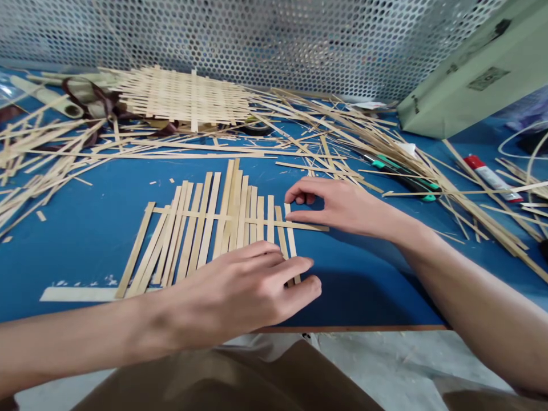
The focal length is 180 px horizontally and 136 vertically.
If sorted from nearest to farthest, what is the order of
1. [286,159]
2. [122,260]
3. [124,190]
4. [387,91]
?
[122,260] < [124,190] < [286,159] < [387,91]

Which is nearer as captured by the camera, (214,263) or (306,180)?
(214,263)

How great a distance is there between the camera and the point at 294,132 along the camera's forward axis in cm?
37.9

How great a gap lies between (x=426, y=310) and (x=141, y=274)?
352mm

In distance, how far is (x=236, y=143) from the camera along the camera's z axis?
0.331 metres

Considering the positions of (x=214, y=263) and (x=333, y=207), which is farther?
(x=333, y=207)

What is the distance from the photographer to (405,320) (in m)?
0.240

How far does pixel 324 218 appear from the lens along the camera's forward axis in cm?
23.4

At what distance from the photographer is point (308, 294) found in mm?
152

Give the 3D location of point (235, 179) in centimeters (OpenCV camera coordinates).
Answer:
(-6.2, -5.6, 28.2)

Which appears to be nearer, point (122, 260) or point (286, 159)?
point (122, 260)

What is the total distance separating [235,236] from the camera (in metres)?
0.236

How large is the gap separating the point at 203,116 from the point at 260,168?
0.149 m

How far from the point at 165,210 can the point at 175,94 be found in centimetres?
27.9

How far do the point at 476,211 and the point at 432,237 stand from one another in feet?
0.692

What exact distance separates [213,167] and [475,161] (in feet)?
1.704

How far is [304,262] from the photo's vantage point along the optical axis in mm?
176

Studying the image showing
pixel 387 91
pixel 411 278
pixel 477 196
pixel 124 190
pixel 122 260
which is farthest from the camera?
pixel 387 91

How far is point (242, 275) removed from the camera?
139mm

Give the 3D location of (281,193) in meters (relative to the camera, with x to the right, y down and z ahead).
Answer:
(0.010, -0.025, 0.286)

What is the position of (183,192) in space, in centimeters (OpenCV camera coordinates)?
(-13.5, -2.6, 25.4)

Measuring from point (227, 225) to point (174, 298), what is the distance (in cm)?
12.6

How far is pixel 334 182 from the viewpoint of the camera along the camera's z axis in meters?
0.234
